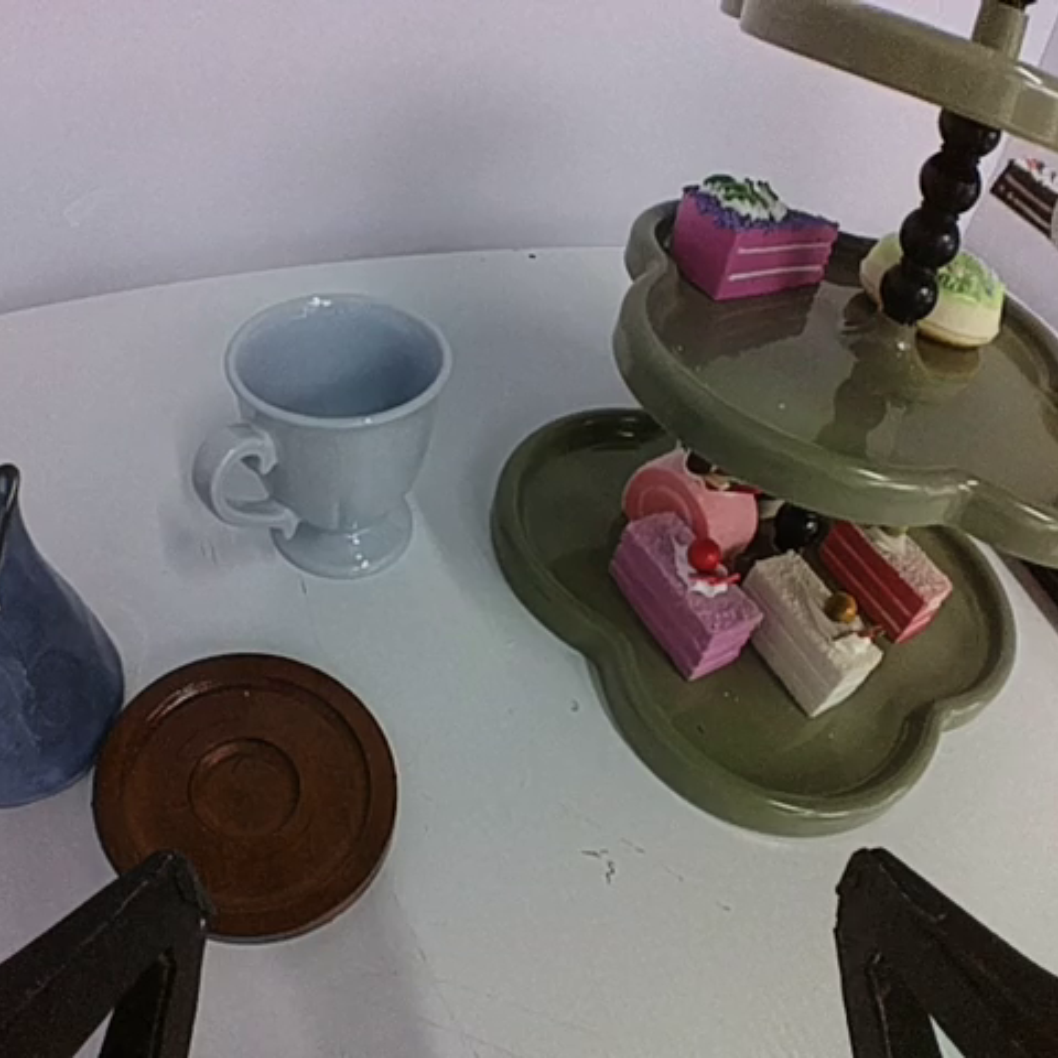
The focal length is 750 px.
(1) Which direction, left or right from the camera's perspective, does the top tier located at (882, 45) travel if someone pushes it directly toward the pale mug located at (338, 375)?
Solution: left
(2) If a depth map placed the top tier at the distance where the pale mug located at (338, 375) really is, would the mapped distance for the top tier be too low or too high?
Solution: too high
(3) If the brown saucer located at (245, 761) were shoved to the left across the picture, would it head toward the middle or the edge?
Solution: the edge
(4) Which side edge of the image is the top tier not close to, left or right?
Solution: left
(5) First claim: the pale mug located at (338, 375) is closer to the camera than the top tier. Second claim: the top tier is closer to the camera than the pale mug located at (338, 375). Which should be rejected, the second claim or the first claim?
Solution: the first claim
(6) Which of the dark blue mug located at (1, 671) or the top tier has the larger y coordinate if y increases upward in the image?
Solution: the top tier
